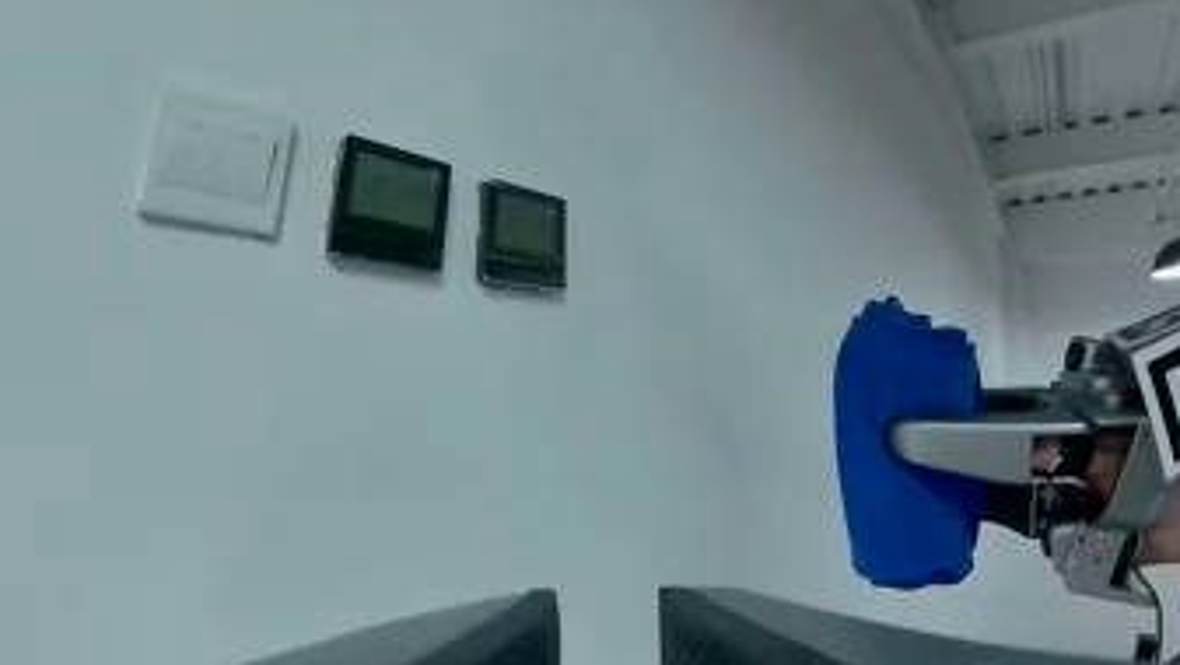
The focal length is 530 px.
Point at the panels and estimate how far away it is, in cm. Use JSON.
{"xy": [393, 201], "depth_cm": 38.3}
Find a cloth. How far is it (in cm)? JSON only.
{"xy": [891, 519], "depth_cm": 25.2}
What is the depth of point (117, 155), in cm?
26.2
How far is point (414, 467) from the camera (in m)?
0.39
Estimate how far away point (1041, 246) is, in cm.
361.8
